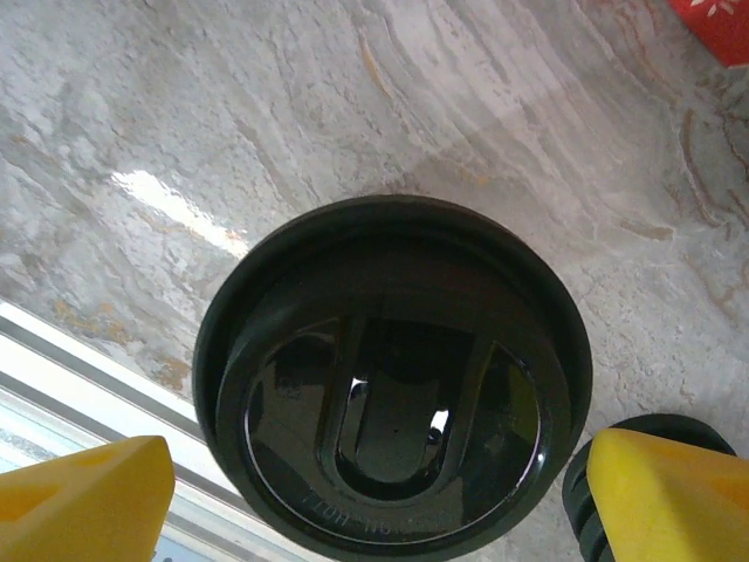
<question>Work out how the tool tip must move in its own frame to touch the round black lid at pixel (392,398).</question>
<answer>0.2 cm right, then 1.5 cm up, then 0.1 cm back</answer>
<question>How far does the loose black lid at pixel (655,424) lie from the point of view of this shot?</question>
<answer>22.6 cm</answer>
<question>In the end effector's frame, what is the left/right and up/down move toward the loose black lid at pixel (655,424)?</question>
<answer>13.9 cm right, then 8.9 cm down</answer>
